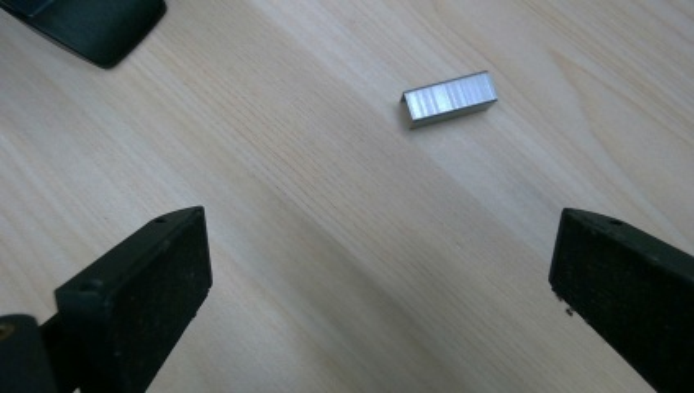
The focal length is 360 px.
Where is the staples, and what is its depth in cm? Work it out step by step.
Location: (449, 99)
Edges: (409, 109), (493, 88)
Size in the image = sqrt((493 - 409)^2 + (109 - 88)^2) = 87 px
Actual size ≈ 3.3 cm
Depth = focal length * actual size / size in the image = 360 * 3.3 / 87 = 13.7 cm
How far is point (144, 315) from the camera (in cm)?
6.2
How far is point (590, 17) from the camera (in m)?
0.150
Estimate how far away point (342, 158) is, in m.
0.141
